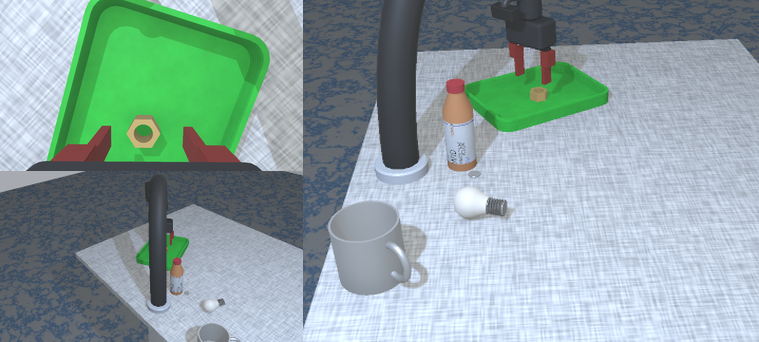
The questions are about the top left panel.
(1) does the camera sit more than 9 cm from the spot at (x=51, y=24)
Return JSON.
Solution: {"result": true}
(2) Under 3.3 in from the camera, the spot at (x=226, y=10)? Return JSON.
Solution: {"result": false}
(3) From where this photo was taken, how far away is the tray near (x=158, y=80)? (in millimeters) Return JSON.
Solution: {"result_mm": 182}
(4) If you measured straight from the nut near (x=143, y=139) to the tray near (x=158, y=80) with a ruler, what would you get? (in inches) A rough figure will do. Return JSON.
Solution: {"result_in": 3}
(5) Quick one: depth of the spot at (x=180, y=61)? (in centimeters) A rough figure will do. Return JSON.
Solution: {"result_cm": 18}
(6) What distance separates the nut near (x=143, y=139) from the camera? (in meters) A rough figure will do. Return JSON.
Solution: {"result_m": 0.18}
